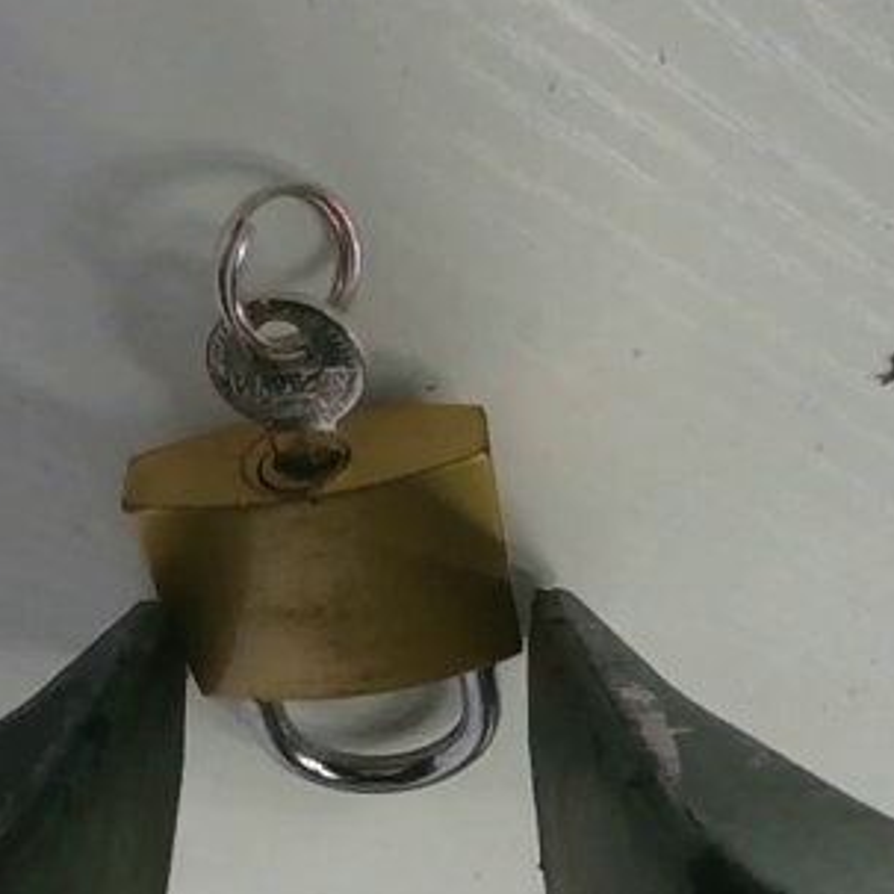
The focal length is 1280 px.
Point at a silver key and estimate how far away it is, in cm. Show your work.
Position in the image: (293, 396)
Opposite edges: (206, 357), (365, 369)
Size in pixels = sqrt((365 - 206)**2 + (369 - 357)**2) = 159 px
Actual size ~ 1.5 cm
Depth = focal length * actual size / size in pixels = 1280 * 1.5 / 159 = 12.1 cm
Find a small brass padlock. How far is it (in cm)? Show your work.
Position in the image: (320, 529)
Opposite edges: (147, 561), (488, 434)
Size in pixels = sqrt((488 - 147)**2 + (561 - 434)**2) = 364 px
Actual size ~ 3.8 cm
Depth = focal length * actual size / size in pixels = 1280 * 3.8 / 364 = 13.4 cm
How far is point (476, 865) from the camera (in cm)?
18.3
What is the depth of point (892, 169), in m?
0.116
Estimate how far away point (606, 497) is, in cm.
13.9
